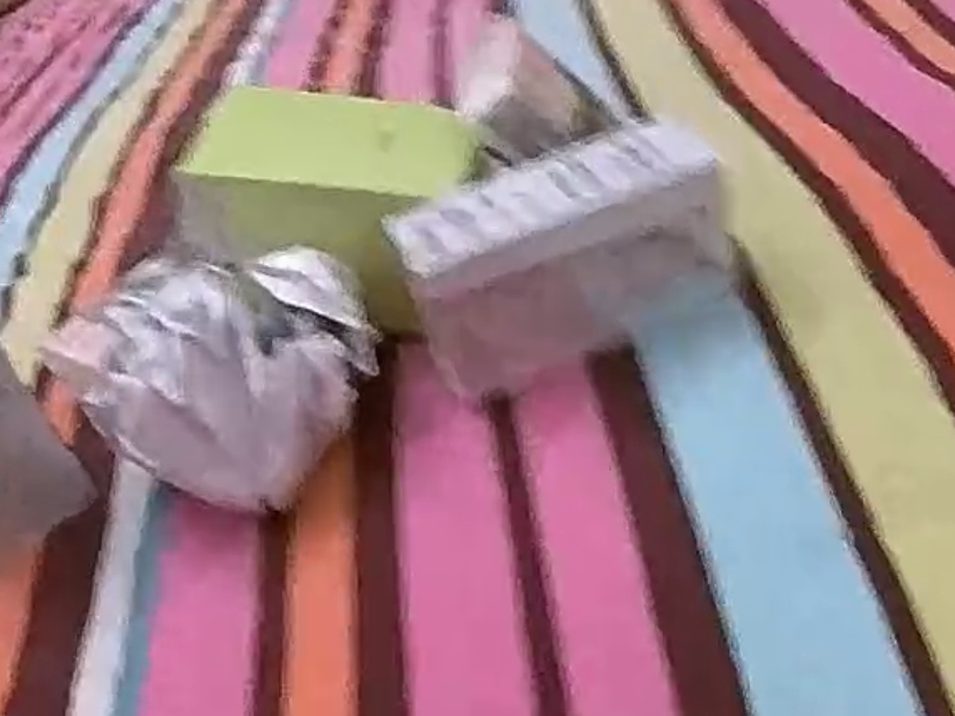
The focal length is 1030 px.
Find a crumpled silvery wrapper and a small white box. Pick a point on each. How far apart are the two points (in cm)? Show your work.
Crumpled silvery wrapper: pixel (222, 379), depth ≈ 23.6 cm
Small white box: pixel (566, 256), depth ≈ 24.8 cm
Gap in the image plane ≈ 8.8 cm
Depth gap = 24.8 - 23.6 = 1.2 cm
Distance = √(gap in the image plane² + depth gap²) = √(8.8² + 1.2²) = 8.9 cm
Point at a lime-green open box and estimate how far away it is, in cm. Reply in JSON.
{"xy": [326, 162], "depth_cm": 27.1}
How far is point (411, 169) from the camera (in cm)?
27.0
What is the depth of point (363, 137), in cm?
28.1
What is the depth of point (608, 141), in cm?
25.5
